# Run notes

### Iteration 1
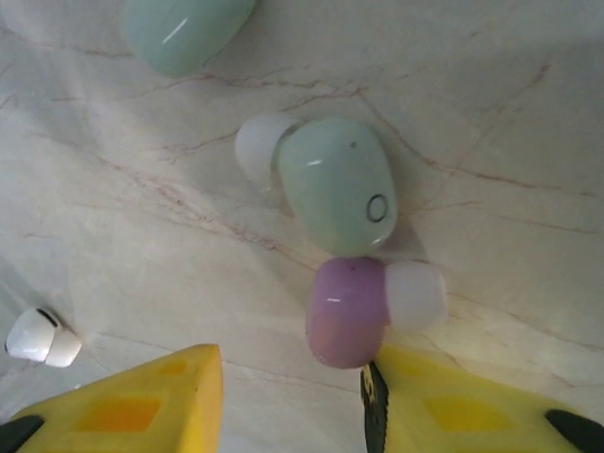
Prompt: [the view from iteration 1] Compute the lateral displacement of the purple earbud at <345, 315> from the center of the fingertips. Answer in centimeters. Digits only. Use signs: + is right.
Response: +0.9


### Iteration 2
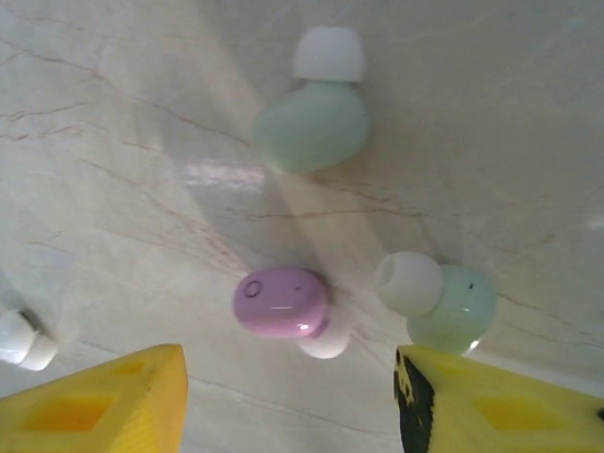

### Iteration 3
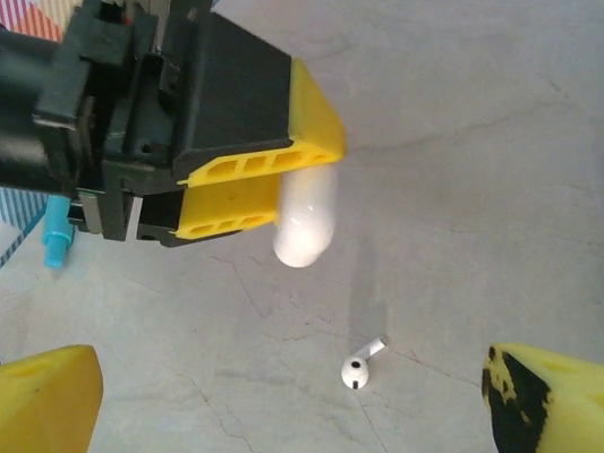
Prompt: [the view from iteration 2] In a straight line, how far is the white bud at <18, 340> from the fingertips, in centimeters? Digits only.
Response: 10.3

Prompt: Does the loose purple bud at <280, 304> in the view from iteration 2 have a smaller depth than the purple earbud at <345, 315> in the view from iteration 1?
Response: Nope

